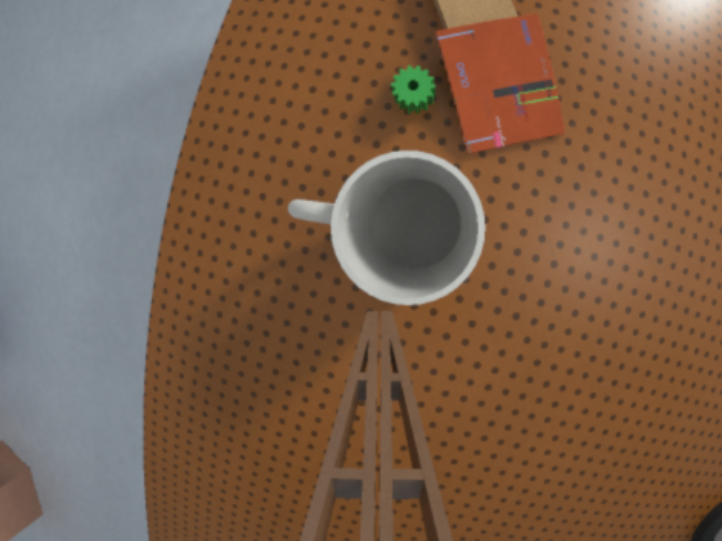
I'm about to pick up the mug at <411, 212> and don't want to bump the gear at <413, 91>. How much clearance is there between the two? 0.045 m
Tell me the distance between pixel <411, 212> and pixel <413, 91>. 0.084 m
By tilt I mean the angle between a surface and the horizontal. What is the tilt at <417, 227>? 0 degrees
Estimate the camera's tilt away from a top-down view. 13 degrees
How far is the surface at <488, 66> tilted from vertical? 73 degrees
